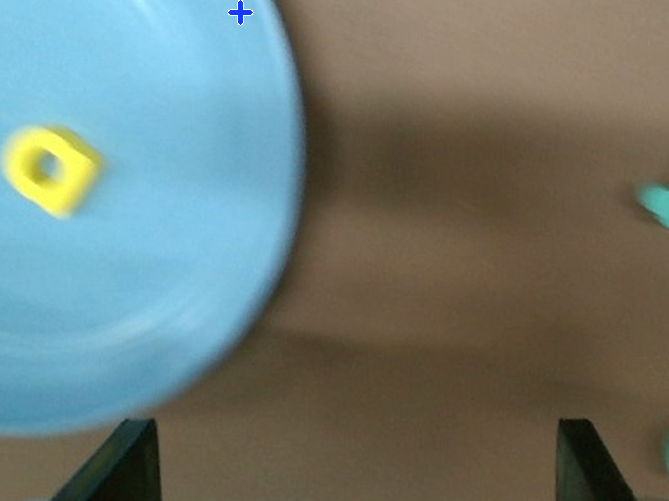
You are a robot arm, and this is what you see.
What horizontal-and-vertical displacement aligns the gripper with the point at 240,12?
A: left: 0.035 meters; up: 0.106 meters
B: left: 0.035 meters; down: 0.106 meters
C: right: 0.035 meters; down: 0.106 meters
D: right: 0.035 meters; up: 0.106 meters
A
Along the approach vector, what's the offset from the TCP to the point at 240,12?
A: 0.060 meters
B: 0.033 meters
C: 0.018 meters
B
